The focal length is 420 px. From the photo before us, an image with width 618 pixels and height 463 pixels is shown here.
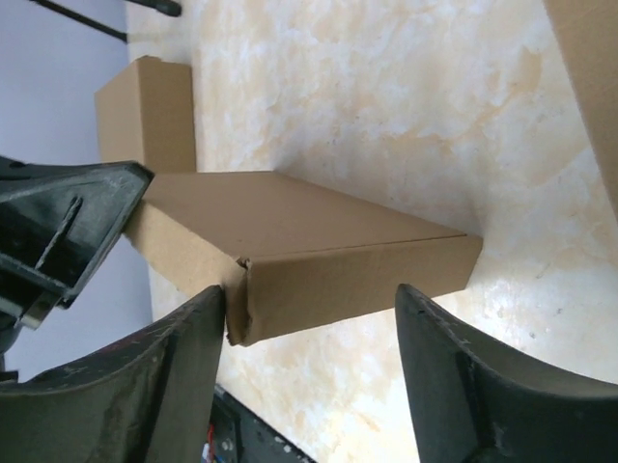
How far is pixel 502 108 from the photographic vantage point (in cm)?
19.3

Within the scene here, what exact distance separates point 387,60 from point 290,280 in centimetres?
16.9

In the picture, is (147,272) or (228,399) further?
(147,272)

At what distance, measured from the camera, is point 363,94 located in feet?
0.877

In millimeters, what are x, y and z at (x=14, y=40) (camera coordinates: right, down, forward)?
(-454, -296, 654)

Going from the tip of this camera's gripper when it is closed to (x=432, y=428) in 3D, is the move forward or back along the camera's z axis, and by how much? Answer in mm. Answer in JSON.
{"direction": "back", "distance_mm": 48}

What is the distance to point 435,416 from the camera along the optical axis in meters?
0.099

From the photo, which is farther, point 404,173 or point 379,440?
point 379,440

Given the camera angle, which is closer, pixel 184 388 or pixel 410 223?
pixel 184 388

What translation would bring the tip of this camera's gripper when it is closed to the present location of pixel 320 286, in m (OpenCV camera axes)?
(0.003, -0.002, 0.001)

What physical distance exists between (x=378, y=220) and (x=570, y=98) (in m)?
0.099

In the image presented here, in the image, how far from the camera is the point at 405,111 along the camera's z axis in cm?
24.1

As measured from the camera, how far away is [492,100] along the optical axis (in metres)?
0.196

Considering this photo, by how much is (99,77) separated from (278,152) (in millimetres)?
534

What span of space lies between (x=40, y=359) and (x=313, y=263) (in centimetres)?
74.5

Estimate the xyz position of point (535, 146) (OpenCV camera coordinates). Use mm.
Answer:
(101, -38, 182)

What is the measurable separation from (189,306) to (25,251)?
15.9cm

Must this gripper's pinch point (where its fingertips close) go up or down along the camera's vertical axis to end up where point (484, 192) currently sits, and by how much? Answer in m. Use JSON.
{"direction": "up", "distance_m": 0.041}

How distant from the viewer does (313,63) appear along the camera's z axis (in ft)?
1.007

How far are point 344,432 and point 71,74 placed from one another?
0.704 metres

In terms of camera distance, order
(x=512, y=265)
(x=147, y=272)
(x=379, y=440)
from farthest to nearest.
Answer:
(x=147, y=272) → (x=379, y=440) → (x=512, y=265)

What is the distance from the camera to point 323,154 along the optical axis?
0.307m

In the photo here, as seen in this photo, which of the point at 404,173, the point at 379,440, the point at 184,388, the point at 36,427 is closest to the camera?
the point at 36,427

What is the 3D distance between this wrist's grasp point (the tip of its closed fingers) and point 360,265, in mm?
23

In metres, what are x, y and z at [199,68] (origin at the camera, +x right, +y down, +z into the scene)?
(-0.124, -0.184, 0.477)

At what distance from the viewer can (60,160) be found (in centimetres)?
69.9

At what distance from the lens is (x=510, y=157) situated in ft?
0.629
